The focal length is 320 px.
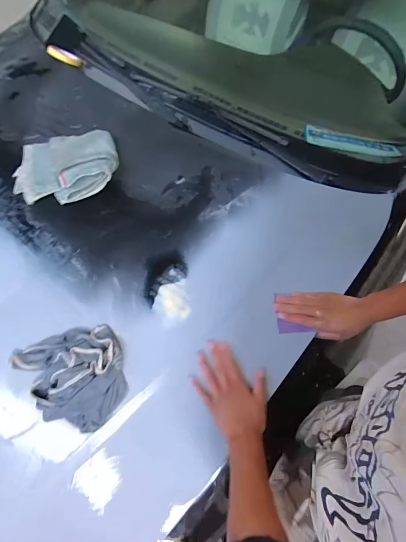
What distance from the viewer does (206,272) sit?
2.244 feet

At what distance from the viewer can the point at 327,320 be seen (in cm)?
62.5

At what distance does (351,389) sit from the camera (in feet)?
1.879

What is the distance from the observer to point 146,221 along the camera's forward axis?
2.353 ft

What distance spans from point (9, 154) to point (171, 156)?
40.3 centimetres

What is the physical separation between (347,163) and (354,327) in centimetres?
44.3

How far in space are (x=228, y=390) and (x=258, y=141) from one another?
24.71 inches

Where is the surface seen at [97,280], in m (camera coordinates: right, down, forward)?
(-0.218, 0.020, 0.666)

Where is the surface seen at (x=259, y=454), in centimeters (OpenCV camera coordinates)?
(8.7, 28.2, 49.7)

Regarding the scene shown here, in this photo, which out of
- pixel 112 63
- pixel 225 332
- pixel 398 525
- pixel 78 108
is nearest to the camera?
pixel 398 525

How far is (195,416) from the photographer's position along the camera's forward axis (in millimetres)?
647

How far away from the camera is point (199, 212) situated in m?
0.729

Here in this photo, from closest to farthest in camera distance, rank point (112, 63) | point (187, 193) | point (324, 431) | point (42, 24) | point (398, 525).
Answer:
point (398, 525)
point (324, 431)
point (187, 193)
point (112, 63)
point (42, 24)

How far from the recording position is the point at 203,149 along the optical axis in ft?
2.753

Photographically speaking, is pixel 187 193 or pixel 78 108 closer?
pixel 187 193

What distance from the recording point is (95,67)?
103.5cm

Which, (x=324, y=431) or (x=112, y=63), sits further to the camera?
(x=112, y=63)

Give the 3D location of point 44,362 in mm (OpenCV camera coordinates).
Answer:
(-286, 165, 583)

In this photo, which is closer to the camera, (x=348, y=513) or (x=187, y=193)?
(x=348, y=513)

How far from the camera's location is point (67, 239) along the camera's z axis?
69.8 cm

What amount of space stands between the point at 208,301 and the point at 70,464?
15.21 inches

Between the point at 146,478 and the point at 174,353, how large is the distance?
22.8 cm

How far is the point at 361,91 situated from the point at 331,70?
17.7cm
